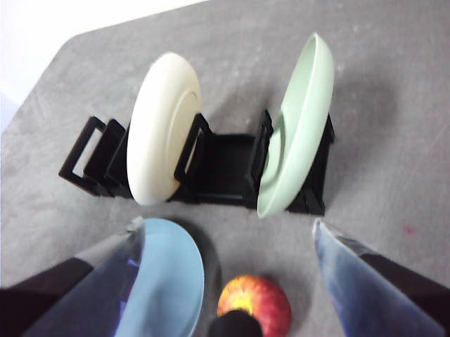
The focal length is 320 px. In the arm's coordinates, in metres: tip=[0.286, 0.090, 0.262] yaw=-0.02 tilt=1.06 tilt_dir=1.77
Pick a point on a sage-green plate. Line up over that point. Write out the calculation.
Sage-green plate: at (294, 143)
Going straight down, the gripper lands at: (318, 333)
Error right in the picture ≈ 0.023 m (measured in the arm's xy plane; from this camera angle, the point appears left of the landing spot)
Error up in the picture ≈ 0.106 m
Picture right, in the arm's axes = (cos(yaw), sin(yaw)) = (cos(-0.02), sin(-0.02)) = (1.000, -0.020)
Picture up, in the arm's axes = (-sin(yaw), cos(yaw)) = (0.020, 1.000)
Move = error right × picture right + error up × picture up = 0.023 × (1.000, -0.020) + 0.106 × (0.020, 1.000) = (0.025, 0.106) m
New position = tip + move = (0.286, 0.090) + (0.025, 0.106) = (0.311, 0.196) m
Distance to move = √(0.025² + 0.106²) = 0.109 m
Already lined up (within 0.02 m)? 0.109 ≥ 0.02, so no
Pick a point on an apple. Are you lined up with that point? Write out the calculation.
Apple: at (255, 295)
Going straight down, the gripper lands at: (318, 333)
Error right in the picture ≈ -0.046 m
Error up in the picture ≈ 0.025 m
Picture right, in the arm's axes = (cos(yaw), sin(yaw)) = (cos(-0.02), sin(-0.02)) = (1.000, -0.020)
Picture up, in the arm's axes = (-sin(yaw), cos(yaw)) = (0.020, 1.000)
Move = error right × picture right + error up × picture up = -0.046 × (1.000, -0.020) + 0.025 × (0.020, 1.000) = (-0.045, 0.026) m
New position = tip + move = (0.286, 0.090) + (-0.045, 0.026) = (0.241, 0.116) m
Distance to move = √((-0.045)² + 0.026²) = 0.052 m
Lined up (within 0.02 m)? 0.052 ≥ 0.02, so no
